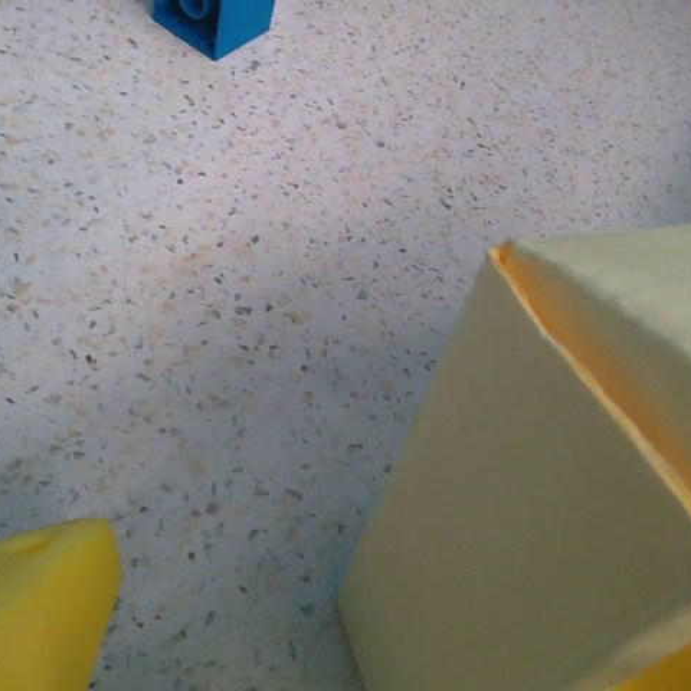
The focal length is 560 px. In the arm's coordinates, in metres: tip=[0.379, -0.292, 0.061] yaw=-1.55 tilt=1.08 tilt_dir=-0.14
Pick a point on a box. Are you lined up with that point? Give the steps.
Box: pixel (554, 490)
Where the gripper would land if it went straight down: (285, 597)
Error right in the image ~ 0.013 m
Error up in the image ~ -0.001 m
Image right, in the arm's axes = (cos(yaw), sin(yaw)) = (cos(-1.55), sin(-1.55)) = (0.021, -1.000)
Image up, in the arm's axes = (-sin(yaw), cos(yaw)) = (1.000, 0.021)
Move = error right * image right + error up * image up = 0.013 * (0.021, -1.000) + (-0.001) * (1.000, 0.021) = (-0.001, -0.013) m
New position = tip + move = (0.379, -0.292) + (-0.001, -0.013) = (0.378, -0.305) m
Distance to move = sqrt((-0.001)**2 + (-0.013)**2) = 0.013 m
Lined up (within 0.02 m)? 0.013 < 0.02, so yes
